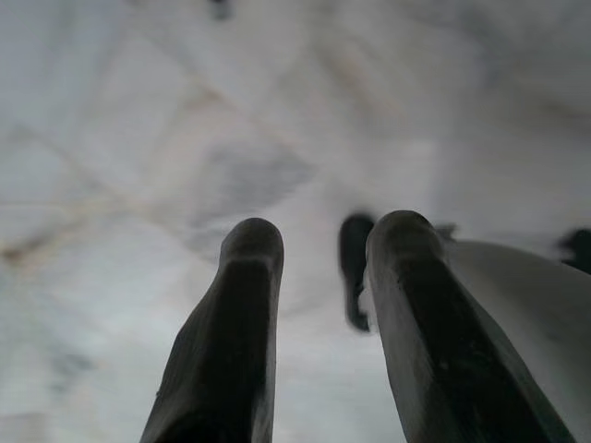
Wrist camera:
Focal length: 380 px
Input: Give me the depth of point (268,122).
Output: The depth of point (268,122) is 61.0 cm.
Input: How far does point (333,312) lie from the point of view of this shot?
Output: Point (333,312) sits 61.4 cm from the camera.
Input: whats closer to the camera point (41,131) or point (379,210)
Output: The nearer to the camera, of point (41,131) and point (379,210), is point (379,210).
Input: Length of the straight line joining point (268,122) and point (41,131)?
Output: The direct distance between point (268,122) and point (41,131) works out to 50.1 cm.
